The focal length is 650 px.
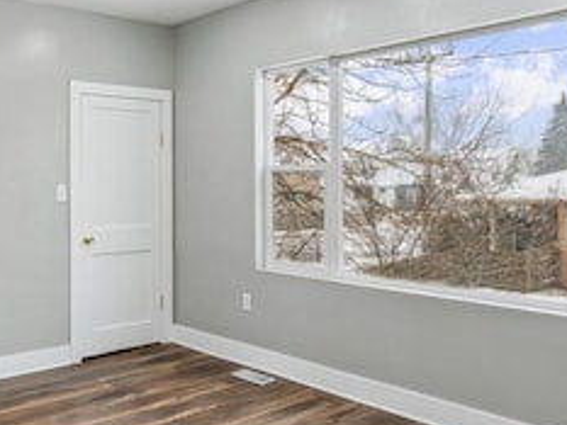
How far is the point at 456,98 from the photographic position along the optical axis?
393 cm

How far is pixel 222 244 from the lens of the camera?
16.3 ft

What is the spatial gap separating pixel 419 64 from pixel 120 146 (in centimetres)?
225

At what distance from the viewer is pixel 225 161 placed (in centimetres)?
494

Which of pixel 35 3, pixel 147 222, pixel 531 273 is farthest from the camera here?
pixel 147 222

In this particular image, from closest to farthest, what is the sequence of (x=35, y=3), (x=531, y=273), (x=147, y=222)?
(x=531, y=273), (x=35, y=3), (x=147, y=222)

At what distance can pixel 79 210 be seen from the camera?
15.3ft

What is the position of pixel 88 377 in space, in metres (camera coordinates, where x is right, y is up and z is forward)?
(-1.36, -1.14, 4.31)

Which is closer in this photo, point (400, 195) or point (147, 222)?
point (400, 195)

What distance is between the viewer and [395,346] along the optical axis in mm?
4056

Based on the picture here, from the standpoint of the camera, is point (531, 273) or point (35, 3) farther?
point (35, 3)

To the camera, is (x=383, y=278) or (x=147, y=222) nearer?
(x=383, y=278)

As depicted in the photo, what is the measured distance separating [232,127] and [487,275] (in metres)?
2.04

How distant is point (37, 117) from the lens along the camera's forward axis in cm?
437

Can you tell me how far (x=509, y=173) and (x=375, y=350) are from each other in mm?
1266

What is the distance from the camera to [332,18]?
426 cm

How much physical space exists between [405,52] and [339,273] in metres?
1.41

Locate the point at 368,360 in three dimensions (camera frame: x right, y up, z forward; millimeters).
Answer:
(452, -889, 4177)

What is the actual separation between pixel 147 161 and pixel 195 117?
1.72 ft

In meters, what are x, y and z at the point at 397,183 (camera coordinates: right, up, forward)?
(0.62, 0.18, 4.18)

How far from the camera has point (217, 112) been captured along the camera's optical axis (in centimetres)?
498

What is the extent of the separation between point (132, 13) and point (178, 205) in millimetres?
1569

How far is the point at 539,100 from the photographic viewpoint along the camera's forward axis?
364 centimetres
